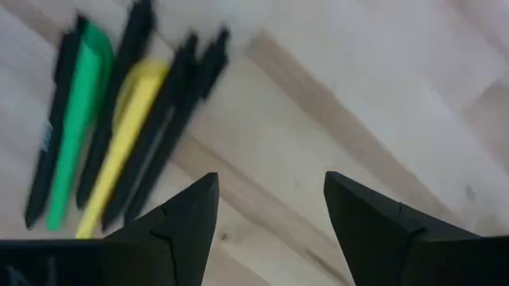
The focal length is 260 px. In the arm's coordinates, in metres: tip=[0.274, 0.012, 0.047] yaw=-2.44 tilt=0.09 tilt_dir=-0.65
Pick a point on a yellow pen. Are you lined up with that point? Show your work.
Yellow pen: pixel (144, 79)
Going straight down, the gripper lands at: (271, 146)
Gap right in the picture ≈ -0.073 m
Gap up in the picture ≈ 0.042 m
Picture right, in the arm's axes = (cos(yaw), sin(yaw)) = (cos(-2.44), sin(-2.44)) = (-0.764, -0.645)
Picture up, in the arm's axes = (-sin(yaw), cos(yaw)) = (0.645, -0.764)
Move = gap right × picture right + gap up × picture up = -0.073 × (-0.764, -0.645) + 0.042 × (0.645, -0.764) = (0.083, 0.015) m
Target = tip + move = (0.274, 0.012) + (0.083, 0.015) = (0.357, 0.027) m
Length of the move = √(0.083² + 0.015²) = 0.084 m
Lined up (within 0.02 m)? 0.084 ≥ 0.02, so no
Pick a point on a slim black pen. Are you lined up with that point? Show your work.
Slim black pen: pixel (215, 59)
Going straight down, the gripper lands at: (271, 146)
Gap right in the picture ≈ -0.034 m
Gap up in the picture ≈ 0.053 m
Picture right, in the arm's axes = (cos(yaw), sin(yaw)) = (cos(-2.44), sin(-2.44)) = (-0.764, -0.645)
Picture up, in the arm's axes = (-sin(yaw), cos(yaw)) = (0.645, -0.764)
Move = gap right × picture right + gap up × picture up = -0.034 × (-0.764, -0.645) + 0.053 × (0.645, -0.764) = (0.060, -0.019) m
Target = tip + move = (0.274, 0.012) + (0.060, -0.019) = (0.334, -0.007) m
Length of the move = √(0.060² + (-0.019)²) = 0.063 m
Lined up (within 0.02 m)? 0.063 ≥ 0.02, so no
